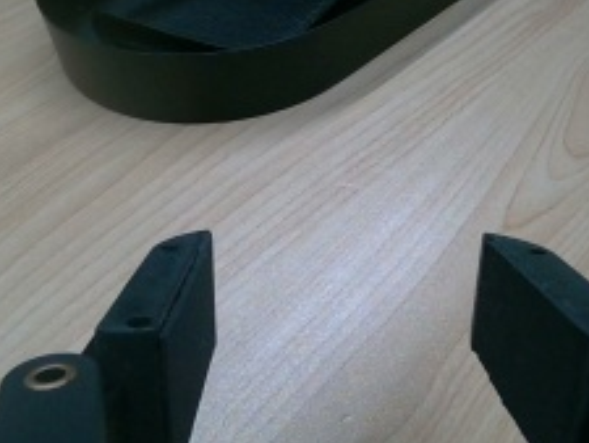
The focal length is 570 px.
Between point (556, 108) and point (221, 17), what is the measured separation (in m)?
0.14

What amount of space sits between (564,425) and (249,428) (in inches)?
3.47

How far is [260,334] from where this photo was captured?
164 millimetres

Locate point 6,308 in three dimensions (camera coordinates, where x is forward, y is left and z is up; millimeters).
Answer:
(173, 89, -27)

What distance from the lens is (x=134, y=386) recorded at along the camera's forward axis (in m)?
0.07

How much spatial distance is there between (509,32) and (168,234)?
0.600ft

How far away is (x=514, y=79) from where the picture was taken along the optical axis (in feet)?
0.79

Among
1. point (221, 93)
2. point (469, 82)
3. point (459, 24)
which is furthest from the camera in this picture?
point (459, 24)

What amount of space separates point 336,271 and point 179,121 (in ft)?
0.31

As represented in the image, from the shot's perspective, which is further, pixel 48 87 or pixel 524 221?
pixel 48 87

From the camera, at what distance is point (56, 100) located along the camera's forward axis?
9.58 inches

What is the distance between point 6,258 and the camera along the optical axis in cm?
18.6

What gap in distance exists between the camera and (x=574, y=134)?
0.22 metres

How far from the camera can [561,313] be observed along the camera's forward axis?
0.248ft

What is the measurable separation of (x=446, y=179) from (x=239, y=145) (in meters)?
0.08

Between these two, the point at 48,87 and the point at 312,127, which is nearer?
the point at 312,127

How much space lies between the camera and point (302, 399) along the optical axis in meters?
0.15

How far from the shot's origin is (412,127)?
0.22 m

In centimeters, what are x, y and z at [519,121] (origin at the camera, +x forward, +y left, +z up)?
(22.2, -8.7, 3.8)

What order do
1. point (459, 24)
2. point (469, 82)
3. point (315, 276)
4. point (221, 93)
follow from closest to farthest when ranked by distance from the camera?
point (315, 276) → point (221, 93) → point (469, 82) → point (459, 24)

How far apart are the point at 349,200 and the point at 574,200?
7.6 centimetres

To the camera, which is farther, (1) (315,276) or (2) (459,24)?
(2) (459,24)

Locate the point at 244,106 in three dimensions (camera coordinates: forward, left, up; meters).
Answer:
(0.225, 0.020, 0.045)
